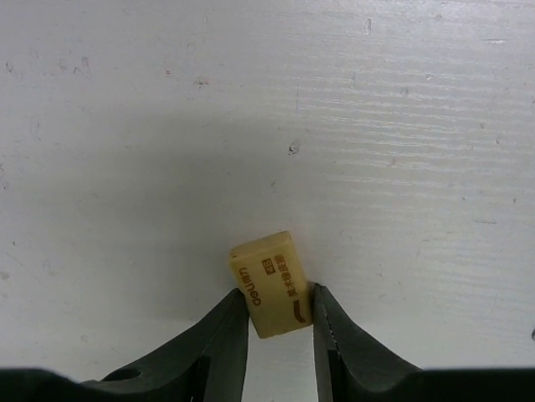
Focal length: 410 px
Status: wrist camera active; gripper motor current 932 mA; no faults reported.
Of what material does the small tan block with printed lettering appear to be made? Rubber or soft plastic
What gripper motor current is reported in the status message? The reported gripper motor current is 932 mA.
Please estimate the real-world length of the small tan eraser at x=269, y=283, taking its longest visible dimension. around 35 mm
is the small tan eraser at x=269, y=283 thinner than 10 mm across no
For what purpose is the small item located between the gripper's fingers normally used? Erasing pencil marks
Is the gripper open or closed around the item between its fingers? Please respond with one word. Closed
